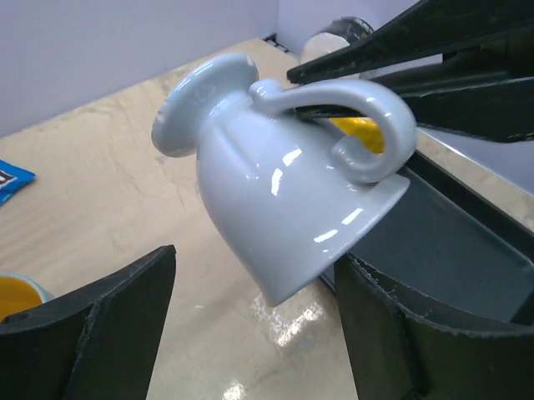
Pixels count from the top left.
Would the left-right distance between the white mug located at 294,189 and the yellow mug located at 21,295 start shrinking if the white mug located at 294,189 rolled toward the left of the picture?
yes

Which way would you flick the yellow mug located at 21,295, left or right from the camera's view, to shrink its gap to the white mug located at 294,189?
right

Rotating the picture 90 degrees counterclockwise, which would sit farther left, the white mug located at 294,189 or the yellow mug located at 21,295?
the white mug

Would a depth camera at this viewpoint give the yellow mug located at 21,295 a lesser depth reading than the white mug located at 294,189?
no

